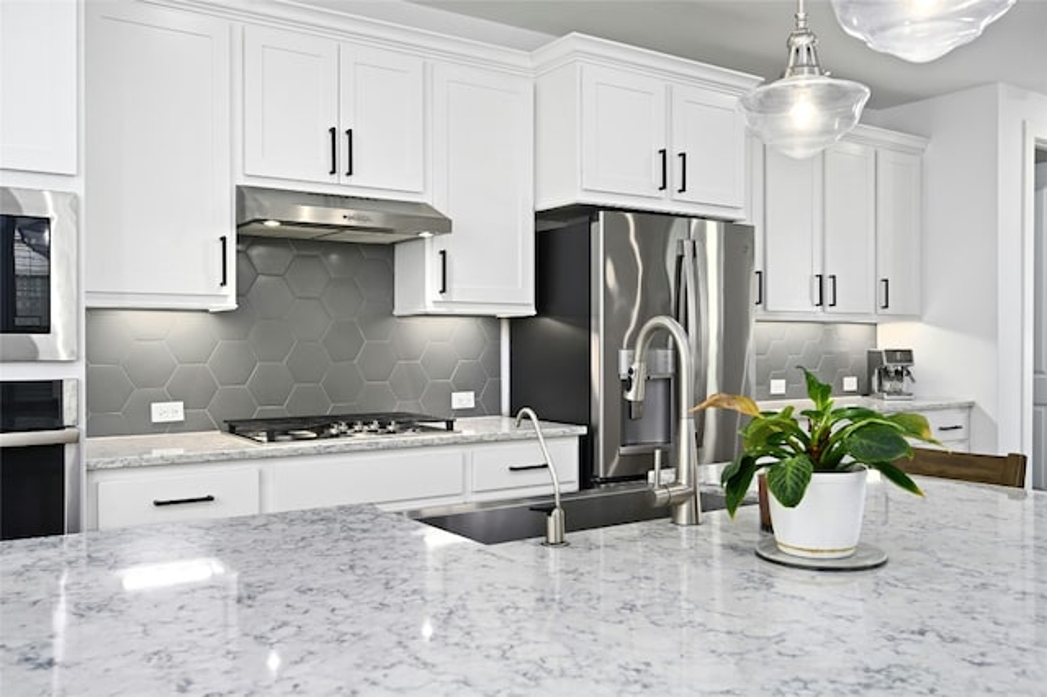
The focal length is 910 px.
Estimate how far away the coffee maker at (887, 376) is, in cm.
554.3
